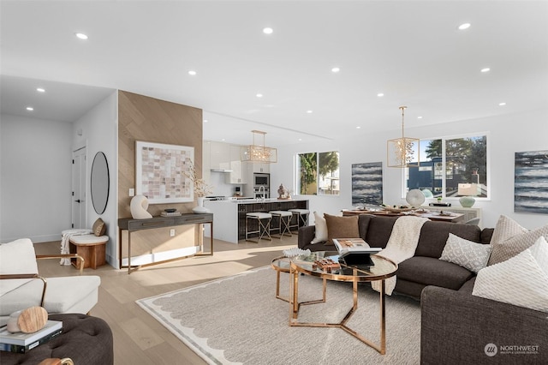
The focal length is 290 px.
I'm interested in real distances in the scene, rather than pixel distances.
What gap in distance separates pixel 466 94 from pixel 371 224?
107 inches

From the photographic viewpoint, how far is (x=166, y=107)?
16.4 feet

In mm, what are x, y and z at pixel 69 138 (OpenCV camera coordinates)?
(-4735, -1022, 6637)

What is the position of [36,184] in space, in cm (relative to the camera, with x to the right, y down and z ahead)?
(-518, 5, 623)

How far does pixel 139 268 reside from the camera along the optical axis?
4395 millimetres

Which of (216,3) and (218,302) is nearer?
(216,3)

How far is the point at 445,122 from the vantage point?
6.71m

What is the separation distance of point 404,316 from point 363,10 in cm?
279

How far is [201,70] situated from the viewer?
12.1 ft

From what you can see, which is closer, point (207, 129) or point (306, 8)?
point (306, 8)

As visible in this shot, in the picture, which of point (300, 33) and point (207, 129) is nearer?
point (300, 33)

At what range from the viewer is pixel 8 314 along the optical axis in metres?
2.00

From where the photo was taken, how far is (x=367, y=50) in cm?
316

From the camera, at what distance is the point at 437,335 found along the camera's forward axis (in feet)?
5.52

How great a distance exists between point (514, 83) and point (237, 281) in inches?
189

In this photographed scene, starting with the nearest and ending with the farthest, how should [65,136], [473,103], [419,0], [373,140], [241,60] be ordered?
[419,0] < [241,60] < [473,103] < [65,136] < [373,140]

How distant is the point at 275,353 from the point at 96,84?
4.27 metres

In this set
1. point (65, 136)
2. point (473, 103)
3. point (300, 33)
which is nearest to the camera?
point (300, 33)

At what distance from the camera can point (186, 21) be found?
2582mm

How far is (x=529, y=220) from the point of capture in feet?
18.4

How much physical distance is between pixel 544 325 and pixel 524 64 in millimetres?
3469

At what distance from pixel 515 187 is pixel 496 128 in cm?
129

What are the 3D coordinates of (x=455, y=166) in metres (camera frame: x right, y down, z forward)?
(4.26, -0.37, 6.70)
